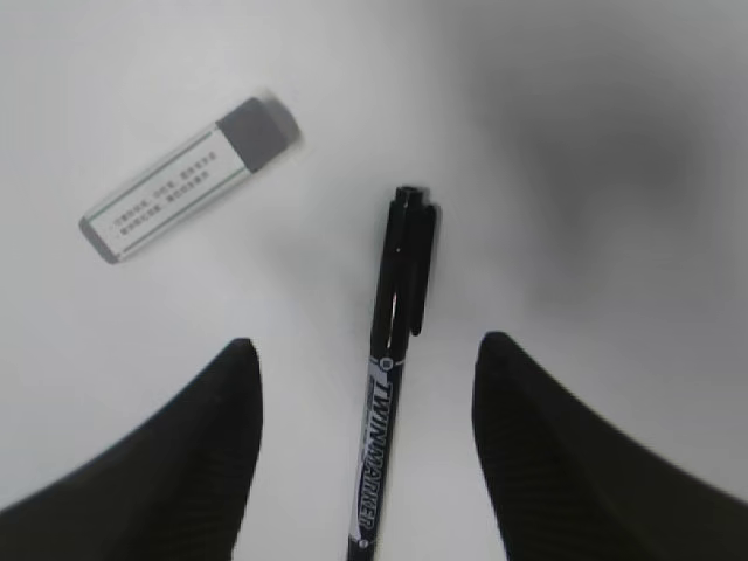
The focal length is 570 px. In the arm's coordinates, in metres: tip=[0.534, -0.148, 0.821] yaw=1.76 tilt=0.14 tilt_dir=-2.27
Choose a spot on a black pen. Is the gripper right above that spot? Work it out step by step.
Black pen: pixel (409, 239)
Spot straight below the gripper: (380, 304)
Offset right in the image ≈ 0.008 m
Offset up in the image ≈ 0.019 m
Image right, in the arm's axes = (cos(yaw), sin(yaw)) = (cos(1.76), sin(1.76)) = (-0.188, 0.982)
Image up, in the arm's axes = (-sin(yaw), cos(yaw)) = (-0.982, -0.188)
Move = offset right * image right + offset up * image up = 0.008 * (-0.188, 0.982) + 0.019 * (-0.982, -0.188) = (-0.020, 0.004) m
Goal = tip + move = (0.534, -0.148) + (-0.020, 0.004) = (0.514, -0.144) m
Distance to move = sqrt((-0.020)^2 + 0.004^2) = 0.02040 m
Lined up (within 0.02 m)? 0.02040 >= 0.02, so no
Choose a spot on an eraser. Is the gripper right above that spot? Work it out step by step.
Eraser: pixel (229, 151)
Spot straight below the gripper: (380, 304)
Offset right in the image ≈ -0.039 m
Offset up in the image ≈ 0.042 m
Image right, in the arm's axes = (cos(yaw), sin(yaw)) = (cos(1.76), sin(1.76)) = (-0.188, 0.982)
Image up, in the arm's axes = (-sin(yaw), cos(yaw)) = (-0.982, -0.188)
Move = offset right * image right + offset up * image up = -0.039 * (-0.188, 0.982) + 0.042 * (-0.982, -0.188) = (-0.034, -0.046) m
Goal = tip + move = (0.534, -0.148) + (-0.034, -0.046) = (0.500, -0.194) m
Distance to move = sqrt((-0.034)^2 + (-0.046)^2) = 0.057 m
Lined up (within 0.02 m)? 0.057 >= 0.02, so no
